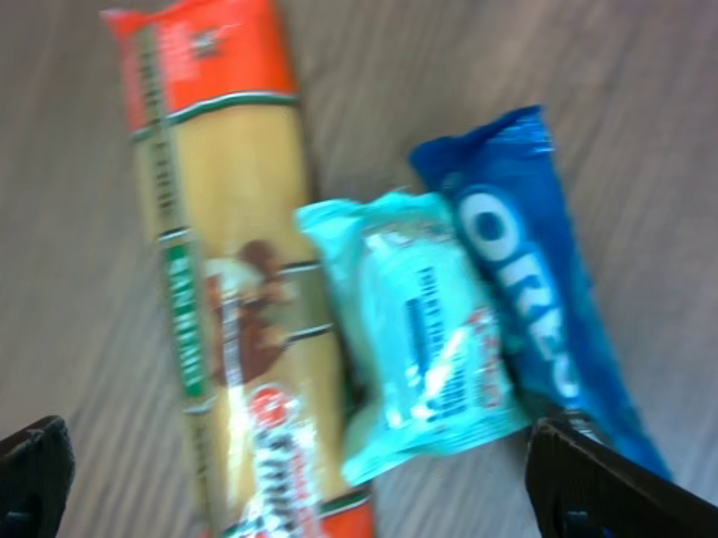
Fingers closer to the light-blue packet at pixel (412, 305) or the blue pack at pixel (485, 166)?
light-blue packet
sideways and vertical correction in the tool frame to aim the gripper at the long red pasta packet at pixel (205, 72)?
left 4.1 cm and up 6.0 cm
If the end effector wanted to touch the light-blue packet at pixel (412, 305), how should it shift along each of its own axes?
right 4.4 cm, down 2.1 cm and forward 9.4 cm
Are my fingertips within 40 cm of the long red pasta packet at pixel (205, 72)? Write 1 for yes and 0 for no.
1
